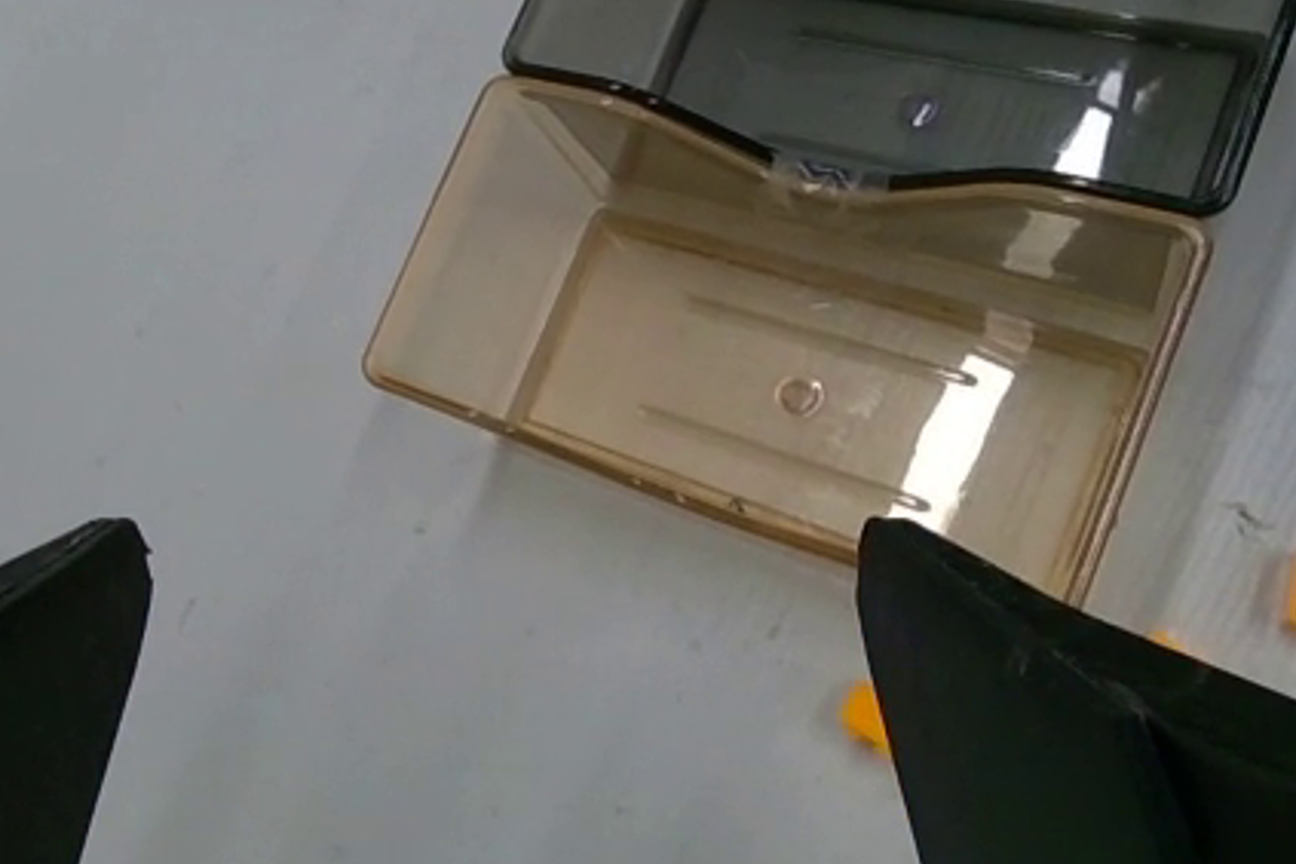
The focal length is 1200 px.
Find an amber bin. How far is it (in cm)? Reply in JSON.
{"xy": [758, 344], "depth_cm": 30.7}
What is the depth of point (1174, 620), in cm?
25.3
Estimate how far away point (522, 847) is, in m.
0.297
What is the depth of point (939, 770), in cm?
12.1
